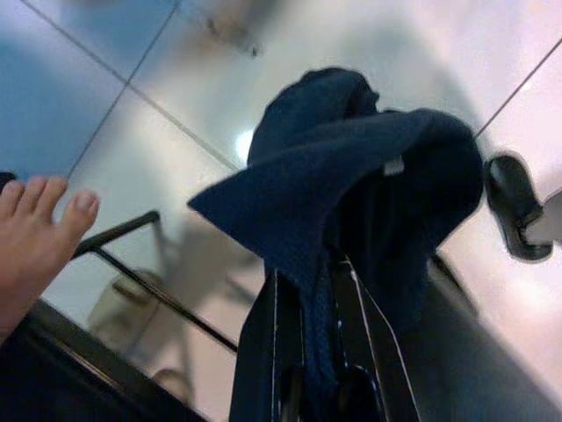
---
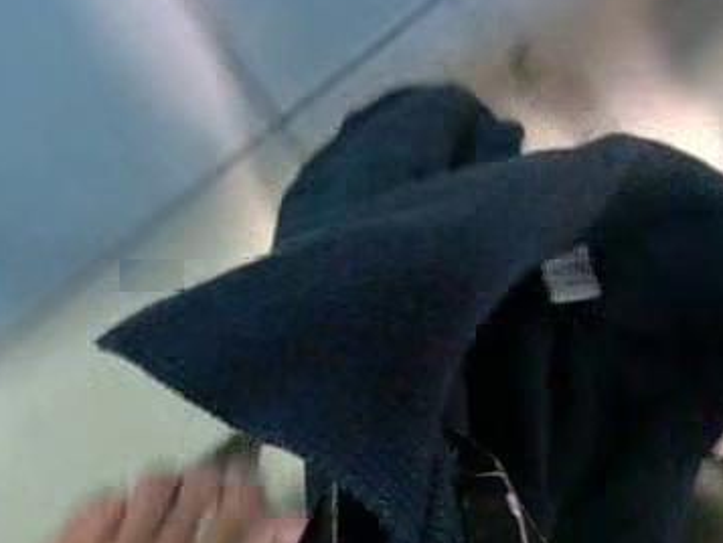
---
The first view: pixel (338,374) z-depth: 6.6 centimetres
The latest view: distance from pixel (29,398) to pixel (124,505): 47.4 centimetres
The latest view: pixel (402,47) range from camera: 68.1 centimetres
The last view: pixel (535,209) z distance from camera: 10.9 centimetres
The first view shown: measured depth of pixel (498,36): 60.6 centimetres
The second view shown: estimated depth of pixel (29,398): 75.2 centimetres
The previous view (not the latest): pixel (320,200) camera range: 8.0 centimetres
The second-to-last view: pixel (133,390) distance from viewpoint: 36.4 centimetres
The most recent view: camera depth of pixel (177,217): 71.9 centimetres
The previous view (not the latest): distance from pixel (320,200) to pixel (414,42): 66.6 centimetres
